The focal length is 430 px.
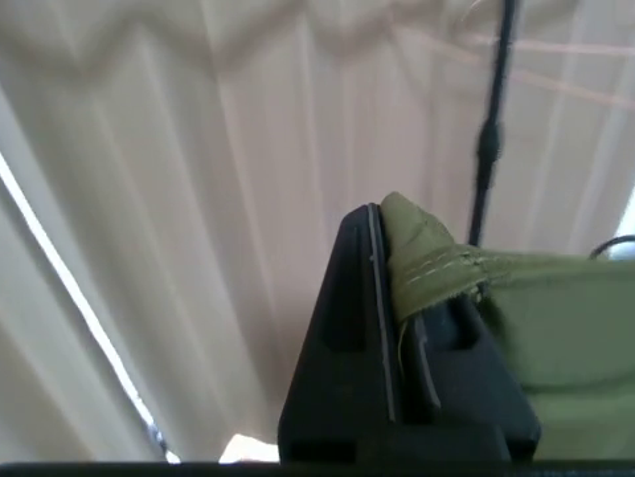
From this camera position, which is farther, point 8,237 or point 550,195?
point 550,195

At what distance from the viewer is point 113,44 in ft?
1.72

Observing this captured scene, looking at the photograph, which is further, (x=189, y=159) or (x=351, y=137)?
(x=351, y=137)

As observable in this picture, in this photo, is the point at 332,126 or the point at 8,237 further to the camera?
the point at 332,126

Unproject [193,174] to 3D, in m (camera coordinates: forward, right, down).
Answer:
(0.626, -0.173, -0.091)

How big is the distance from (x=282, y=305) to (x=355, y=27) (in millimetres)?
530

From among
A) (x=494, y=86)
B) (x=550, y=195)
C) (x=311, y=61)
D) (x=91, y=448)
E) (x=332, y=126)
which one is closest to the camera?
(x=494, y=86)

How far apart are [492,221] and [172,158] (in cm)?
73.3

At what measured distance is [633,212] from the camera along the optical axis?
123.5 centimetres

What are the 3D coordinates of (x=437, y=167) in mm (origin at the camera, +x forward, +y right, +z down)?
(863, 240, -144)

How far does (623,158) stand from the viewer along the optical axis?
42.76 inches

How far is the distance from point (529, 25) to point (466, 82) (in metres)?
0.15

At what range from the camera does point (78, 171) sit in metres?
0.59

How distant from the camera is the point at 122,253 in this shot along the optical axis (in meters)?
0.68

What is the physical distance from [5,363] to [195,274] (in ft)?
1.06

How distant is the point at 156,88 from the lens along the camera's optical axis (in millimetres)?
541

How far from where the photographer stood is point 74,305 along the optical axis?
663 millimetres

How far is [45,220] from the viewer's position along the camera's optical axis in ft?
1.86

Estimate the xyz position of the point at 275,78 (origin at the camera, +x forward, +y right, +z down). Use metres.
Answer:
(0.619, -0.058, -0.225)

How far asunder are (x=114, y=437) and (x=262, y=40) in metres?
0.76

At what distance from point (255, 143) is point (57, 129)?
0.854 feet

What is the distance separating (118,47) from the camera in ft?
1.72

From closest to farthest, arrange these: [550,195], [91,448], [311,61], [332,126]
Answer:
[311,61]
[332,126]
[91,448]
[550,195]
